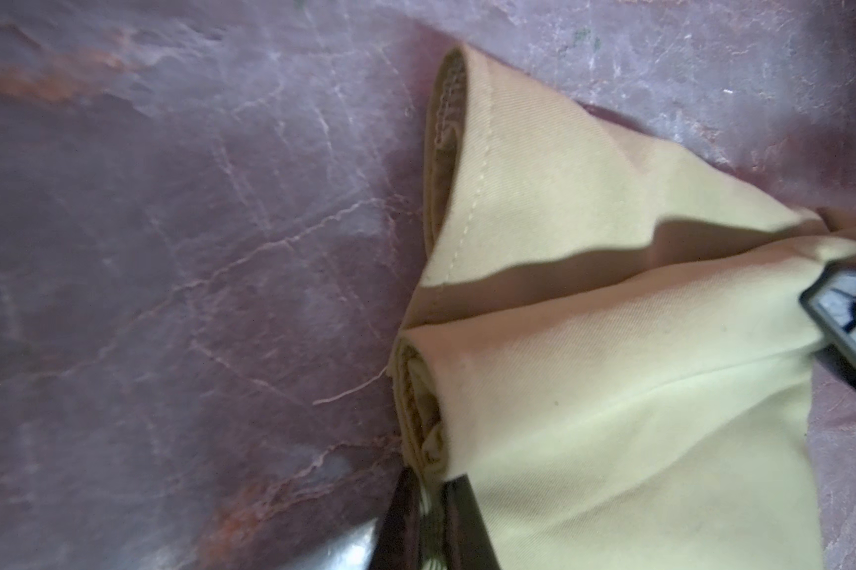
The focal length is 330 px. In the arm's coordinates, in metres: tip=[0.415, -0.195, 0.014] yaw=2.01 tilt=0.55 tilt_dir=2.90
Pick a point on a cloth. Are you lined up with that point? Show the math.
Cloth: pixel (608, 340)
Going straight down, the gripper lands at: (429, 486)
Offset right in the image ≈ 0.039 m
Offset up in the image ≈ 0.040 m
Image right, in the arm's axes = (cos(yaw), sin(yaw)) = (cos(2.01), sin(2.01)) = (-0.425, 0.905)
Image up, in the arm's axes = (-sin(yaw), cos(yaw)) = (-0.905, -0.425)
Move = offset right * image right + offset up * image up = 0.039 * (-0.425, 0.905) + 0.040 * (-0.905, -0.425) = (-0.053, 0.018) m
Goal = tip + move = (0.415, -0.195) + (-0.053, 0.018) = (0.362, -0.177) m
Distance to move = sqrt((-0.053)^2 + 0.018^2) = 0.056 m
Lined up (within 0.02 m)? 0.056 >= 0.02, so no
